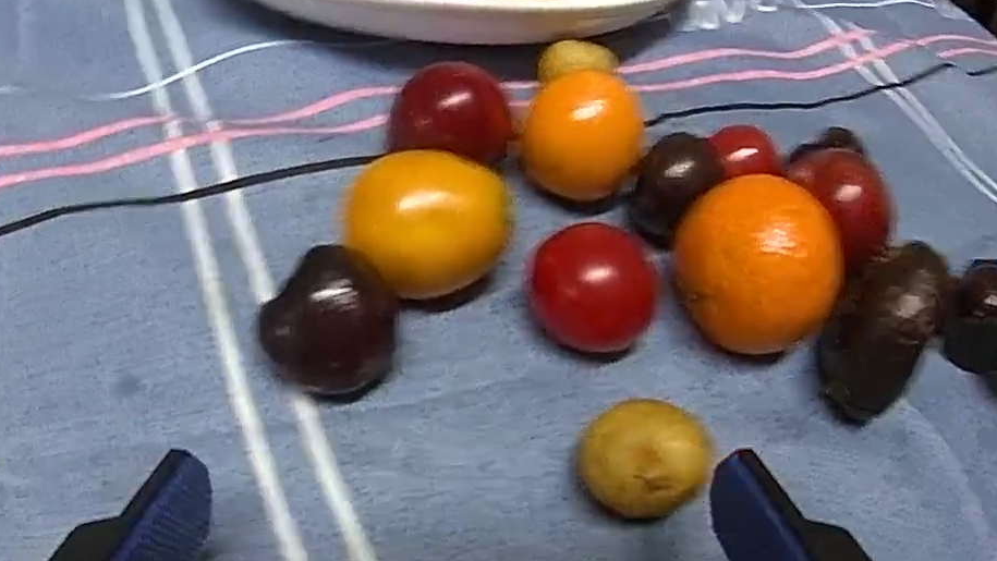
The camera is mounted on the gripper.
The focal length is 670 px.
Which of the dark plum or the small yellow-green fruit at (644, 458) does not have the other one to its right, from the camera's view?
The dark plum.

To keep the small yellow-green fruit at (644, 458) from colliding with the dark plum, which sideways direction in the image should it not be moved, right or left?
Right.

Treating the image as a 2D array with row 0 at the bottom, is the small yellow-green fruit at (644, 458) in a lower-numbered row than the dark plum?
Yes.

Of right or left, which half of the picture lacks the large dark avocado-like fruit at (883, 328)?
Left.

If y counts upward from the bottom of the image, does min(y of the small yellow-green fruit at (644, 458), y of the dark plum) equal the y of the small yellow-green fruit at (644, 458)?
Yes.

